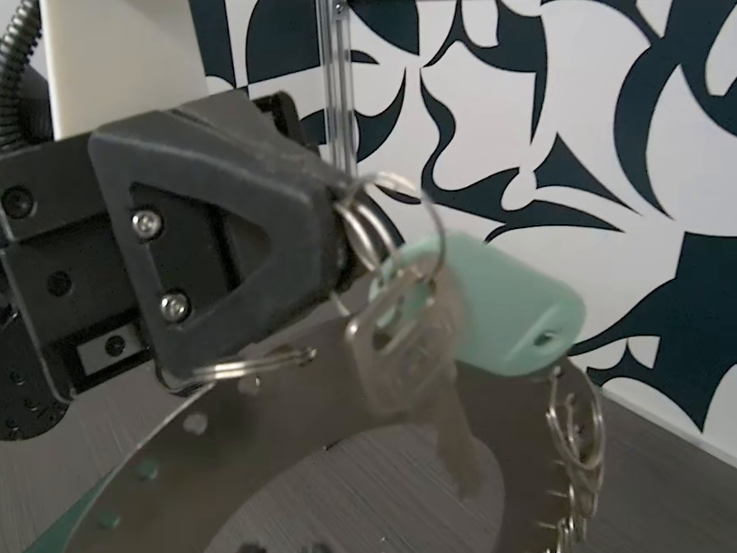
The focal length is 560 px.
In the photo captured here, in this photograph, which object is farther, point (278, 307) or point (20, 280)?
point (20, 280)

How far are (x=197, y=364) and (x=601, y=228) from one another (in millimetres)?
566

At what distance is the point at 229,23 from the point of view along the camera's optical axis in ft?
2.333

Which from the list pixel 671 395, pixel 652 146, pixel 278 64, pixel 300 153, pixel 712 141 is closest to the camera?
pixel 300 153

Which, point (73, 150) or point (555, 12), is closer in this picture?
point (73, 150)

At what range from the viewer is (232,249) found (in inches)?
5.69

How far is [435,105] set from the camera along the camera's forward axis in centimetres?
73.3

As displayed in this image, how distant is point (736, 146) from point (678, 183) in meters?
0.054

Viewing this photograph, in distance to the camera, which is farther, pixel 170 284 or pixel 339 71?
pixel 339 71

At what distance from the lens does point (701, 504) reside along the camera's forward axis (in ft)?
1.714

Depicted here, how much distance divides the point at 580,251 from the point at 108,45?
0.589 metres

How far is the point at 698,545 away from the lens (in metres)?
0.491

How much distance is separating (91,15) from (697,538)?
555 millimetres

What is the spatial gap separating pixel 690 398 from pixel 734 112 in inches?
10.43

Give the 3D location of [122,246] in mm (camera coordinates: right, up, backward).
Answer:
(-65, 7, -137)

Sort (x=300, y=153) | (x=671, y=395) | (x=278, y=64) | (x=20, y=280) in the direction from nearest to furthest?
(x=300, y=153)
(x=20, y=280)
(x=671, y=395)
(x=278, y=64)

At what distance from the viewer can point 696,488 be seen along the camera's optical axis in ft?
1.763

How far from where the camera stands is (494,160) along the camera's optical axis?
0.696m

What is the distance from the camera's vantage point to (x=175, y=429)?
99 millimetres

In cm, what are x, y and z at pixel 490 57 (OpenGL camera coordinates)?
(13.2, 23.4, -64.8)

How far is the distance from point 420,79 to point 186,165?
0.667m

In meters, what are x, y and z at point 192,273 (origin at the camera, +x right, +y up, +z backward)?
(-0.046, 0.001, -0.138)

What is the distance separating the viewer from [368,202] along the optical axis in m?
0.095
